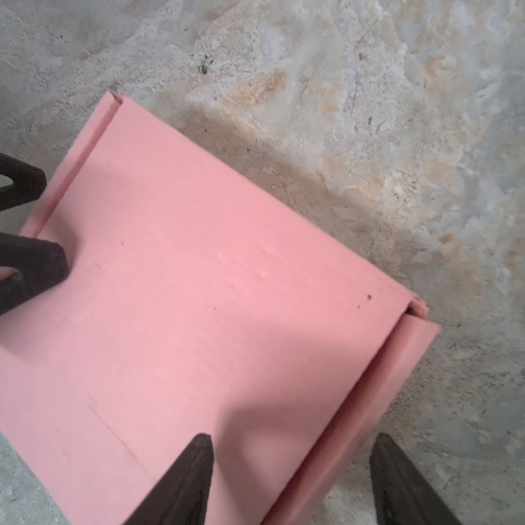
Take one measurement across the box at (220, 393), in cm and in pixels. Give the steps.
Actual size ≈ 13.0 cm
Edges: (60, 284), (339, 475)
Apparent size = √((339 - 60)² + (475 - 284)²) = 338 px
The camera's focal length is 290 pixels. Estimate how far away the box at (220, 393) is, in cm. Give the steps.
Depth = focal length × actual size / apparent size = 290 × 13.0 / 338 = 11.2 cm
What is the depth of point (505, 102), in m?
0.134
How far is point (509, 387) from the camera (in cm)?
12.1
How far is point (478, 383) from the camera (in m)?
0.123
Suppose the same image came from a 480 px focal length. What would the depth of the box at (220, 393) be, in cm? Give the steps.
Depth = focal length × actual size / apparent size = 480 × 13.0 / 338 = 18.5 cm
